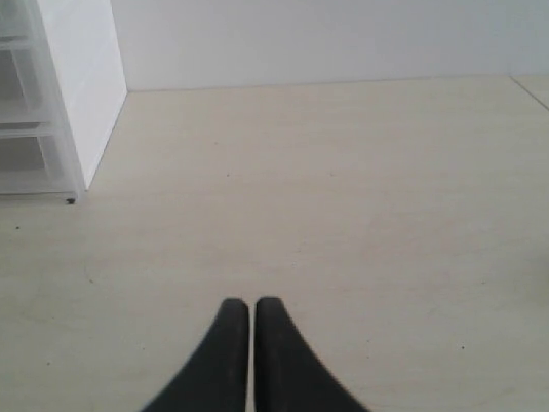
<question>Estimate how far the point at (148, 66) lies from the point at (41, 88) in the physical scene.</question>
<answer>Around 253 millimetres</answer>
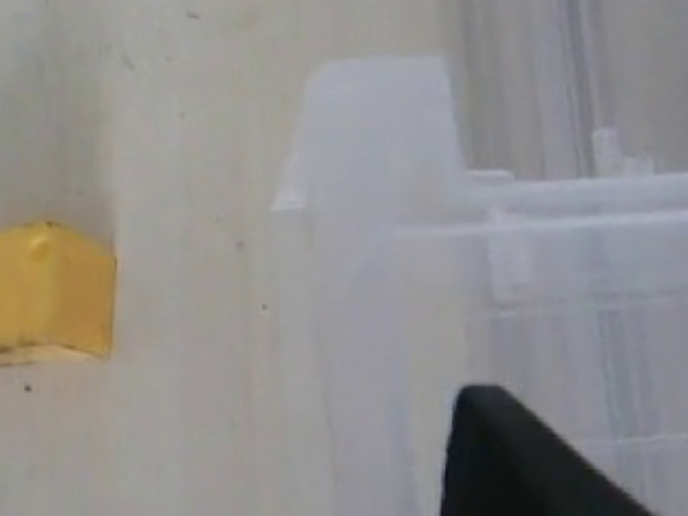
<question>Estimate how far the point at (592, 206) lies from the point at (98, 206) in the physical scene.</question>
<answer>Around 225 millimetres</answer>
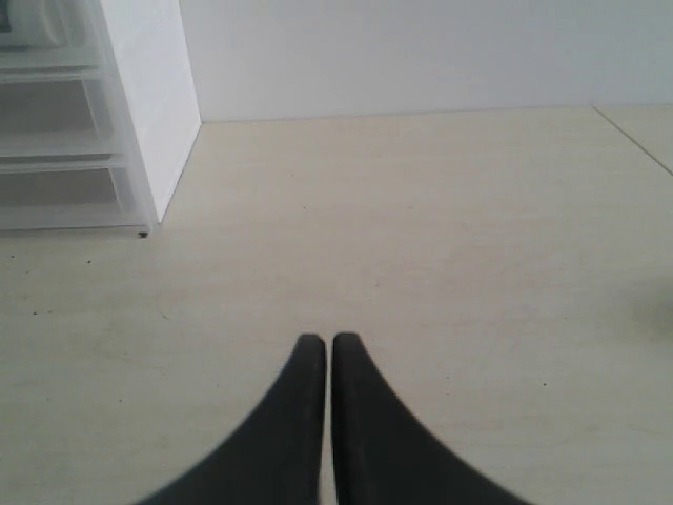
<question>Estimate how far the point at (388, 200) lies from the point at (469, 487) in the physical scene.</question>
<answer>Around 447 millimetres</answer>
